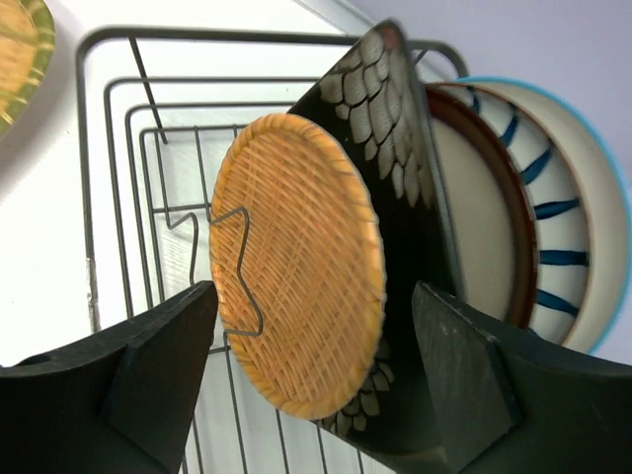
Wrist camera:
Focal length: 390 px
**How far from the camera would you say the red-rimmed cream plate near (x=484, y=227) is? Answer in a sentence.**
The z-distance from the camera to the red-rimmed cream plate near (x=484, y=227) is 18.0 centimeters.

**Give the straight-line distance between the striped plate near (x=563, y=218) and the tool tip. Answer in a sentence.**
The striped plate near (x=563, y=218) lies roughly 13.4 centimeters from the fingertips.

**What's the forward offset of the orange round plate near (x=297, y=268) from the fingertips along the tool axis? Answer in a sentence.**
Depth-wise, along the approach, the orange round plate near (x=297, y=268) lies in front of the fingers by 4.3 centimeters.

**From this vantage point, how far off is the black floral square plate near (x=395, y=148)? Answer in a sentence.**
In camera coordinates, the black floral square plate near (x=395, y=148) has a depth of 16.6 centimeters.

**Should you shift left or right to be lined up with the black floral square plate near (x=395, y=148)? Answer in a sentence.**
For alignment with the black floral square plate near (x=395, y=148), the direction of travel is right.

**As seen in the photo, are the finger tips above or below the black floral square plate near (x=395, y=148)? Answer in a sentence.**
In the photo, the finger tips are below the black floral square plate near (x=395, y=148).

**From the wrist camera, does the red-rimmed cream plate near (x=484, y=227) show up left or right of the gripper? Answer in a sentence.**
The side of the gripper that the red-rimmed cream plate near (x=484, y=227) is on is the right.

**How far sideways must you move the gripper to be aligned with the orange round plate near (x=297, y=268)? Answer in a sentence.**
I need to move sideways to line up with the orange round plate near (x=297, y=268), and the move is 0.8 centimeters left.

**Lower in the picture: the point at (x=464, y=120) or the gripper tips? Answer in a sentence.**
In the picture, the gripper tips appear lower than the point at (x=464, y=120).

